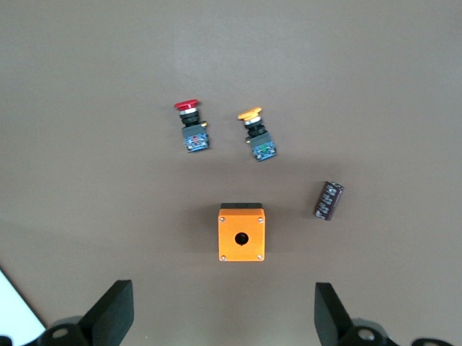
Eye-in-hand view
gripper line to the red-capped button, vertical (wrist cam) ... Up: 0.131 m.
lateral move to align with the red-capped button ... Left: 0.084 m.
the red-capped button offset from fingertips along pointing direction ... 0.321 m.
